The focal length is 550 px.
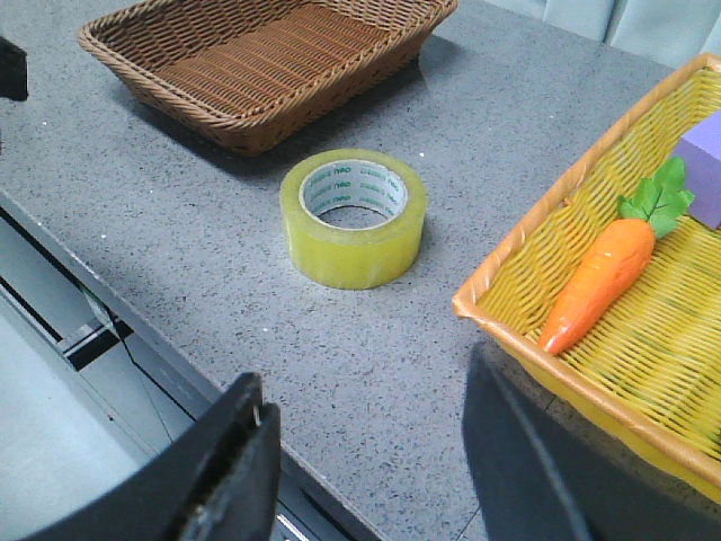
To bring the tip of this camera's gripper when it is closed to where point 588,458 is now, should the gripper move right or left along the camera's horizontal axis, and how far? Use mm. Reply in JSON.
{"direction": "right", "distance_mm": 29}

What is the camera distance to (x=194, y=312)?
1.303ft

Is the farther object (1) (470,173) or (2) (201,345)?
(1) (470,173)

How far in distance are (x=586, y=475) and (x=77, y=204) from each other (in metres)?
0.482

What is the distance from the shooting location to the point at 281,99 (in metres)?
0.470

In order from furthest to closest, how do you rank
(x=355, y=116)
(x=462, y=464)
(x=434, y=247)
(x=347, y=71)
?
(x=355, y=116)
(x=347, y=71)
(x=434, y=247)
(x=462, y=464)

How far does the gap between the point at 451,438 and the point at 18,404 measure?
1.238 metres

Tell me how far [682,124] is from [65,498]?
3.997 feet

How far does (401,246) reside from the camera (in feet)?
1.316

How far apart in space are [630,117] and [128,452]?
44.66 inches

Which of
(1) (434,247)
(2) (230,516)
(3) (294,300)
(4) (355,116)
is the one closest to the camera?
(2) (230,516)

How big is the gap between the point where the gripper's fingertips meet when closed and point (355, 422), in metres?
0.238

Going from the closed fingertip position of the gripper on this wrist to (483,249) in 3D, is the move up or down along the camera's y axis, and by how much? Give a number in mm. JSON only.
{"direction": "up", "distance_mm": 38}

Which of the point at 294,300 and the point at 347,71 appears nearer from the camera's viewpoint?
the point at 294,300

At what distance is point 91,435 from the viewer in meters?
1.200

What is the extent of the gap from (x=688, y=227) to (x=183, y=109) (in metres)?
0.425

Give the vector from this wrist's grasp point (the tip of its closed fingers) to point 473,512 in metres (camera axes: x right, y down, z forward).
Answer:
(0.062, 0.109, 0.193)

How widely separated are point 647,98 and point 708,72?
8.2cm

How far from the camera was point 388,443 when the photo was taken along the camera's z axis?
13.19 inches

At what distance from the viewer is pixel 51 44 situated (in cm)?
65.1

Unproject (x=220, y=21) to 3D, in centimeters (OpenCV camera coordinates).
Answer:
(-15.6, -26.8, 63.7)

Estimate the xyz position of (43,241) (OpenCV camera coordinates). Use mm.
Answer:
(-261, -13, 465)

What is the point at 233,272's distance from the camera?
1.393 ft

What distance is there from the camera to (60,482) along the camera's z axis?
1.132m

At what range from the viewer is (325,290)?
0.416 meters

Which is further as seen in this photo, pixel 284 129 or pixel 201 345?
pixel 284 129

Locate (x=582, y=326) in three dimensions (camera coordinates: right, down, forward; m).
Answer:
(0.147, 0.045, 0.364)
